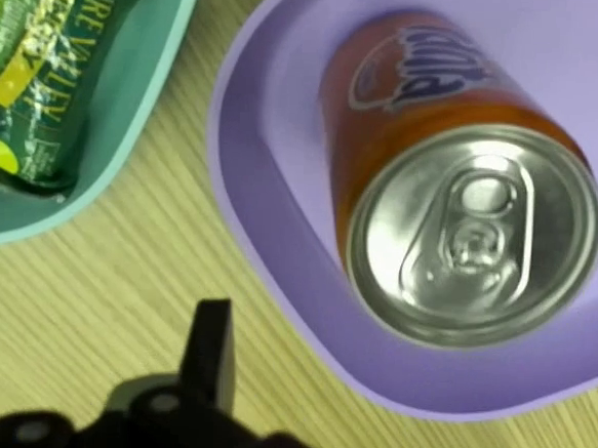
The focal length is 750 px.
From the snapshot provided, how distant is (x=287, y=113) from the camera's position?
0.827 ft

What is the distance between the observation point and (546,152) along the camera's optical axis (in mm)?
137

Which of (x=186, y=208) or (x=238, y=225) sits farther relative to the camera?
(x=186, y=208)

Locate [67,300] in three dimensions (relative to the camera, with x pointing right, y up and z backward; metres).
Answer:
(-0.089, -0.030, -0.286)

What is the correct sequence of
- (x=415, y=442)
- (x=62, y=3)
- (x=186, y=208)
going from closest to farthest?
(x=62, y=3) → (x=186, y=208) → (x=415, y=442)

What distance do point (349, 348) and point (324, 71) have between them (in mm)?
100

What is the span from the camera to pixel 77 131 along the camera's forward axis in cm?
23.4

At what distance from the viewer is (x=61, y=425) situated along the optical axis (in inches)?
4.18

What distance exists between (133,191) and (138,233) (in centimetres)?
1.7

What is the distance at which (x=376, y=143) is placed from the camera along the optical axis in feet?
0.48

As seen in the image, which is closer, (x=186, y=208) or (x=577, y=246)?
(x=577, y=246)

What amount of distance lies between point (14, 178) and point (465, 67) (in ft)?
0.47

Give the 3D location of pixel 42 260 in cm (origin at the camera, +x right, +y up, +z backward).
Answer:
(-9.6, -1.4, -27.8)

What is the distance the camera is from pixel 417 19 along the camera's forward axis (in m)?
0.23

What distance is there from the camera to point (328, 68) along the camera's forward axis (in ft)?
0.78

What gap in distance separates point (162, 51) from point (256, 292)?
109mm

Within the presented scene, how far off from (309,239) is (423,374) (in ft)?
0.24

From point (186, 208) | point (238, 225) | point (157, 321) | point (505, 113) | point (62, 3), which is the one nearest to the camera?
point (505, 113)

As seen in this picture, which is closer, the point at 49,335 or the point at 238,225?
the point at 238,225

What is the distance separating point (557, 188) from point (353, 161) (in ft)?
0.13

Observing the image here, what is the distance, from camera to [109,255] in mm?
278

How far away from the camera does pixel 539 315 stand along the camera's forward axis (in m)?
0.15

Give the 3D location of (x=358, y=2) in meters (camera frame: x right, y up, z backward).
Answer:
(0.019, 0.069, -0.236)
